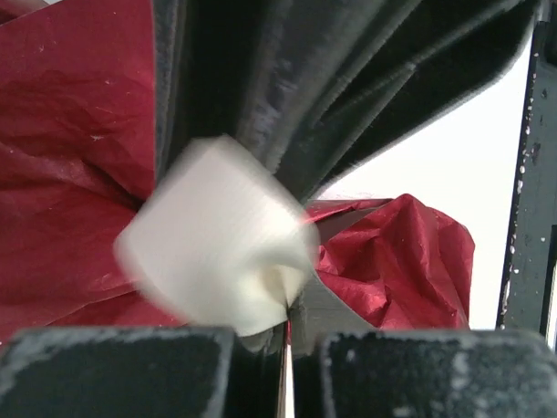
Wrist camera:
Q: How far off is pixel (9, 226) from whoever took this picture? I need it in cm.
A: 15.5 cm
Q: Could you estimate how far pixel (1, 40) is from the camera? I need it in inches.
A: 6.0 in
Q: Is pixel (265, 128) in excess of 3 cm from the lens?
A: Yes
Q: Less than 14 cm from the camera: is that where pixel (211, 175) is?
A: Yes
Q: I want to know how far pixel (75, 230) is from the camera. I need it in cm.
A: 16.5 cm
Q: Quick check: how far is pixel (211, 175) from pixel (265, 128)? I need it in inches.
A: 0.5 in
